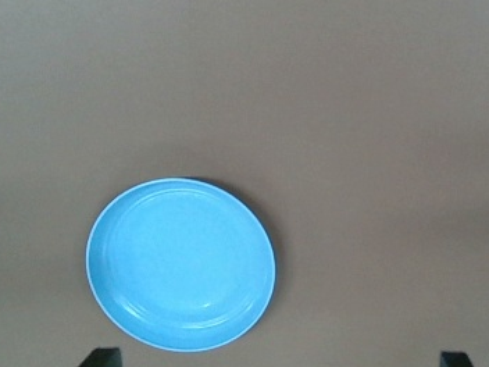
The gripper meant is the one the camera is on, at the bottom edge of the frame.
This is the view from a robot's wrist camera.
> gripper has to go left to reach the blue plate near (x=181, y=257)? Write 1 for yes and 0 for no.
1
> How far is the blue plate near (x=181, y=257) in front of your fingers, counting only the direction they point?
41.2 cm.
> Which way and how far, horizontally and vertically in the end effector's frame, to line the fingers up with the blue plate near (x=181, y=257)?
Left: 13.7 cm and down: 8.4 cm.
